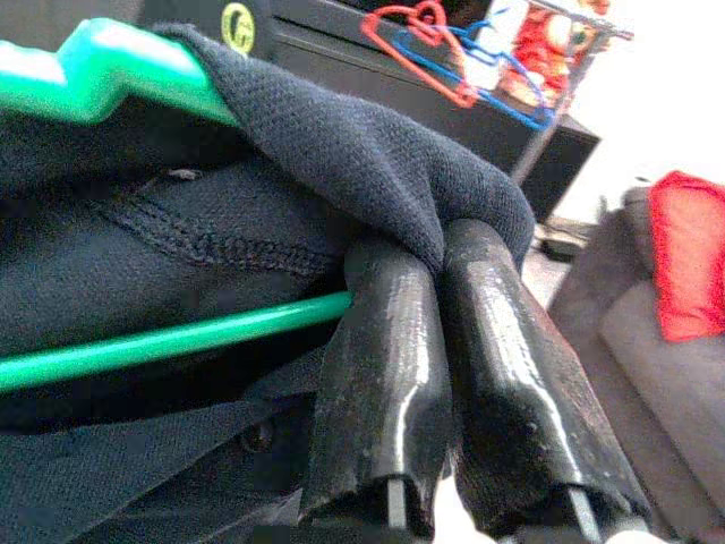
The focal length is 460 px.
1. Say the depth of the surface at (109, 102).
0.063 m
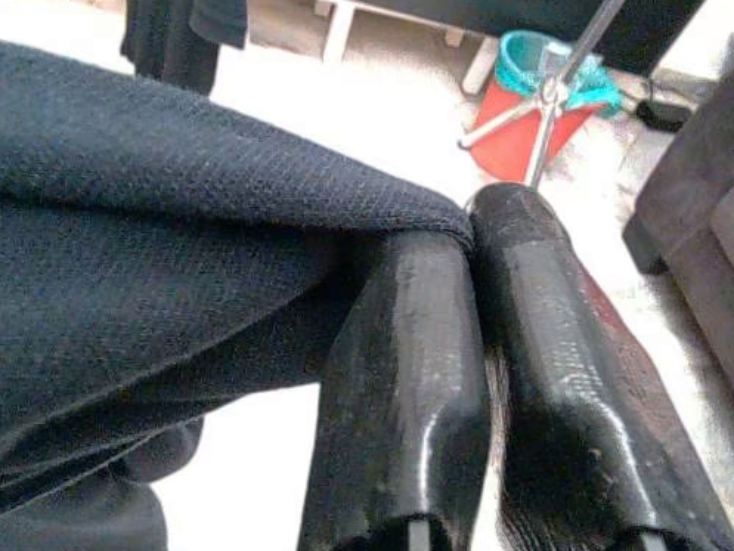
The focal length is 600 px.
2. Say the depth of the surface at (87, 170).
0.062 m
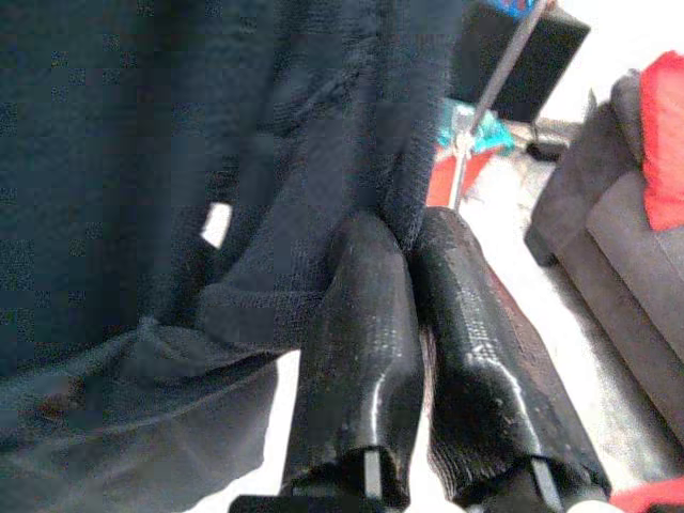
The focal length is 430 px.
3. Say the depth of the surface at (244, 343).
0.101 m
